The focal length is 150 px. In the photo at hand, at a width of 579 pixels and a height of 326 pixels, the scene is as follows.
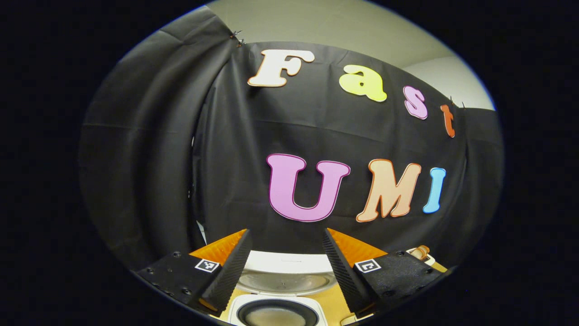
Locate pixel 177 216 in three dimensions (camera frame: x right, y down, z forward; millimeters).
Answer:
(-391, 199, 366)

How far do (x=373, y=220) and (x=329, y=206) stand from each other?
8.85 inches

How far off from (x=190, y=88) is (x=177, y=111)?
108 mm

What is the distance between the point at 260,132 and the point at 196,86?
324 mm

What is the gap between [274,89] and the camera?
1.691 ft

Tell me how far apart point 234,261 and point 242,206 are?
434 mm

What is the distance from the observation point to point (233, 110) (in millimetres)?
484

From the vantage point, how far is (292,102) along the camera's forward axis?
50.7 centimetres

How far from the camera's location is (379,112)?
0.478 m

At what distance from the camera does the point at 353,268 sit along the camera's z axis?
0.198 feet

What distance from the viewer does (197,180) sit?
44.0 centimetres

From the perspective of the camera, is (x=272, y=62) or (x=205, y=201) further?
(x=272, y=62)

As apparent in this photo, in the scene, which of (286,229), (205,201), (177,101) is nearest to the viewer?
(177,101)

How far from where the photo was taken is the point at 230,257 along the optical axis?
7.6 centimetres

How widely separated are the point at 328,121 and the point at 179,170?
558mm

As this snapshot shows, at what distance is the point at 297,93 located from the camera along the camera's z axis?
50.7 cm

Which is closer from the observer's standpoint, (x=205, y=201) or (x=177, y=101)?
(x=177, y=101)

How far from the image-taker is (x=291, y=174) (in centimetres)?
49.5

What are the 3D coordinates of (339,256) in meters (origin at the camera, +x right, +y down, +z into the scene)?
(0.036, 0.072, 0.079)

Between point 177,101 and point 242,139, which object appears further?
point 242,139

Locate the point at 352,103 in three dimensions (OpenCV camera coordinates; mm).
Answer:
(250, -283, 488)

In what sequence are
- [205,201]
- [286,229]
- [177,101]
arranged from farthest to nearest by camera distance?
[286,229] > [205,201] > [177,101]

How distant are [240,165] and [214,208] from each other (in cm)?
20.6
